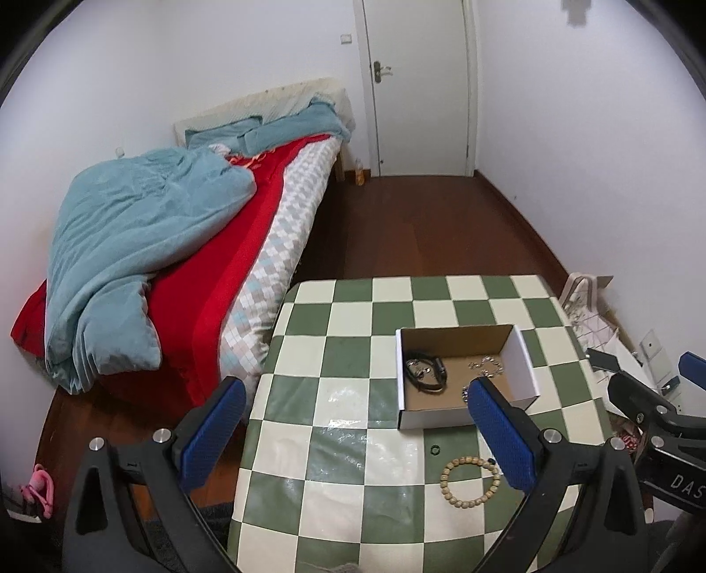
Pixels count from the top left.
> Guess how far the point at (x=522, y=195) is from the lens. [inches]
around 53.9 inches
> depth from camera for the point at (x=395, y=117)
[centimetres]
around 178.7 centimetres
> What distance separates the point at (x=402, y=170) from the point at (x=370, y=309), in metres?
around 2.034 metres
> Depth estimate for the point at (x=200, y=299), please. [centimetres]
around 46.9 centimetres
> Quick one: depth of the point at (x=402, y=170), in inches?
around 83.9 inches
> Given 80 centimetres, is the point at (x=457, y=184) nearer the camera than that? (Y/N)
N
